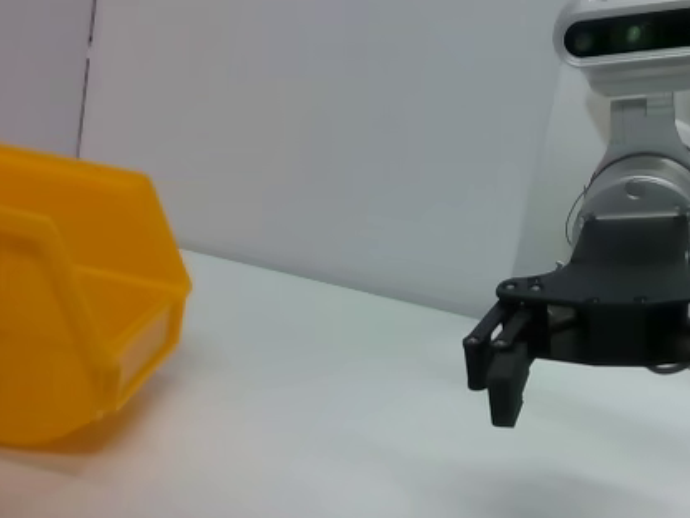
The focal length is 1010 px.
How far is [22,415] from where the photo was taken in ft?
1.580

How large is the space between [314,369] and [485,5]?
1.143 feet

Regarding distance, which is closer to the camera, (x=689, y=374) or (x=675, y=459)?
(x=675, y=459)

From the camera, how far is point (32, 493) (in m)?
0.457

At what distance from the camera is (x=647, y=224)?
0.412 m

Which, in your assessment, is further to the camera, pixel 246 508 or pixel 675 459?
pixel 675 459

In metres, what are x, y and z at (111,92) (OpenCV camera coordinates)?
(-0.205, -0.147, 0.897)

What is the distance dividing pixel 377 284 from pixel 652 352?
0.521 m

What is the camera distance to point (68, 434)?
1.704 feet

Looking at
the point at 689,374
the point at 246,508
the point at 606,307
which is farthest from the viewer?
the point at 689,374

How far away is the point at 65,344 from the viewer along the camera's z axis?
46.6 centimetres

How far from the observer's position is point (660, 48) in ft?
1.311

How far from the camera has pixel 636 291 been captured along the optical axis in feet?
1.257

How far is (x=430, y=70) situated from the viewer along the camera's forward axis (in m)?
0.846

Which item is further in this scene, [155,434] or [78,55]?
[78,55]

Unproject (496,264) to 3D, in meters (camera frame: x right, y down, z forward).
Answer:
(0.132, 0.005, 0.873)

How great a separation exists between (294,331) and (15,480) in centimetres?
30.1

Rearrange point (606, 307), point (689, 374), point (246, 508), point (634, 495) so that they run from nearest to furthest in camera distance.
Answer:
point (606, 307), point (246, 508), point (634, 495), point (689, 374)

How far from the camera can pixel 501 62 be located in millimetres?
836

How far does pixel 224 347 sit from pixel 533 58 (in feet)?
1.175

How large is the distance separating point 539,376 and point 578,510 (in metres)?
0.211

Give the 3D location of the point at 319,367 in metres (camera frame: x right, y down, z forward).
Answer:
(-0.017, 0.073, 0.677)

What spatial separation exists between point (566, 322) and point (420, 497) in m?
0.166
